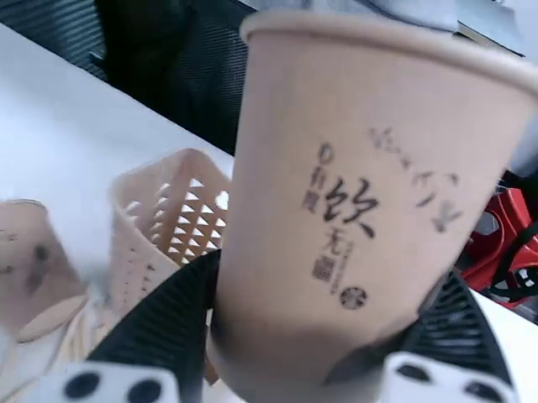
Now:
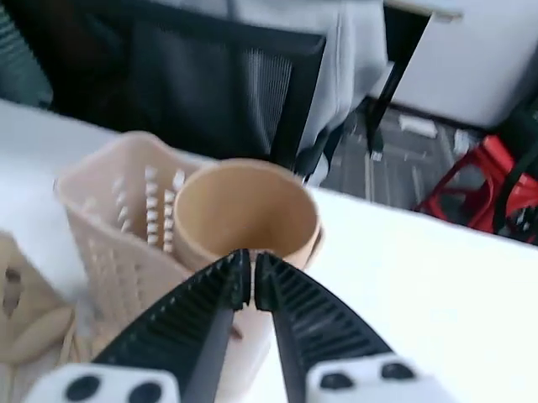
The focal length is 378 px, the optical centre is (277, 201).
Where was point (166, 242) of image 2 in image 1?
[189, 249]
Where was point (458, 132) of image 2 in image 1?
hidden
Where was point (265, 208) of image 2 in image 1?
hidden
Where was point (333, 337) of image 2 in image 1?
on the gripper
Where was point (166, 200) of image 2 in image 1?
[202, 213]
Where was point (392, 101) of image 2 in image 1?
hidden
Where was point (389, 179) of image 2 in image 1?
hidden
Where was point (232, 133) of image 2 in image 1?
hidden
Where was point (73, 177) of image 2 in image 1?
[127, 181]
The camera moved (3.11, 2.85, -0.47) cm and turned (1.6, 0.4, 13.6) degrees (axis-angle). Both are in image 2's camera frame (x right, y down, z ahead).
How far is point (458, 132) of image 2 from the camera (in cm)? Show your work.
Same point in image 1: hidden, so can't triangulate
Estimated depth ≈ 190.2 cm
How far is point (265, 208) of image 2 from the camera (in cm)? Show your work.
Same point in image 1: hidden, so can't triangulate
Estimated depth ≈ 23.3 cm
